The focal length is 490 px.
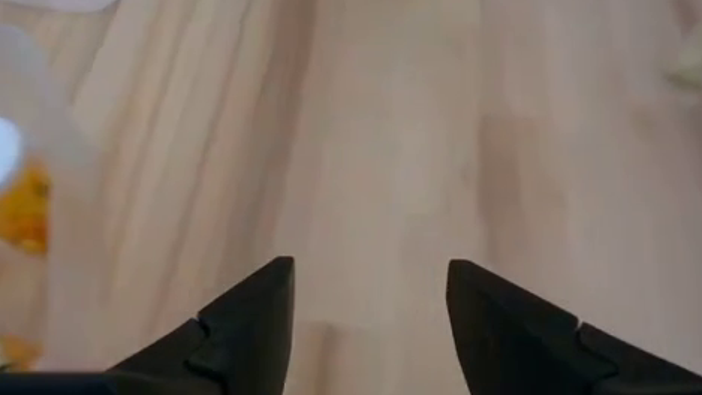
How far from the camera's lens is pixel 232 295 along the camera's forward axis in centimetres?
8.3

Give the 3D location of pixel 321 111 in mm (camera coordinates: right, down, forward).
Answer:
(-19, -54, 302)

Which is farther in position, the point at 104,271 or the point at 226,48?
the point at 226,48

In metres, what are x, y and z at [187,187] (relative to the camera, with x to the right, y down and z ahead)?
(-0.094, -0.006, 0.277)

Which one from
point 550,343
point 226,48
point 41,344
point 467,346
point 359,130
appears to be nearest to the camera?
point 550,343

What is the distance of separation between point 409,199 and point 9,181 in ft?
0.64

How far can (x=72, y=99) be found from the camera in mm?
304

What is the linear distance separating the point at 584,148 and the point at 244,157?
20.2cm

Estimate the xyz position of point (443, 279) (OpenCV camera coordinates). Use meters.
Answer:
(0.049, 0.043, 0.256)

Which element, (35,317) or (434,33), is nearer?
(35,317)

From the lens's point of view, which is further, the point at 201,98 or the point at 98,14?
the point at 98,14

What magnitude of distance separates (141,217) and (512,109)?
0.757ft

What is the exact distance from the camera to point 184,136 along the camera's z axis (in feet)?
0.96

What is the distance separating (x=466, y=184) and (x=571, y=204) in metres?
0.06

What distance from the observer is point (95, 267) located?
25.5 cm

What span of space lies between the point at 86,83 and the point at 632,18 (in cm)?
37.2

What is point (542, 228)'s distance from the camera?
26.9cm

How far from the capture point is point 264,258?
0.26 m

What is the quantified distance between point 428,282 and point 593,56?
19.5 cm

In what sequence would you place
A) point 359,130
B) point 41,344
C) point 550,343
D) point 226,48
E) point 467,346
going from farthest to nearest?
1. point 226,48
2. point 359,130
3. point 41,344
4. point 467,346
5. point 550,343

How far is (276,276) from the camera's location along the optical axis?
0.09 metres

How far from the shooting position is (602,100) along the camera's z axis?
308 mm

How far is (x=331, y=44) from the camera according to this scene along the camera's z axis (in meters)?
0.33
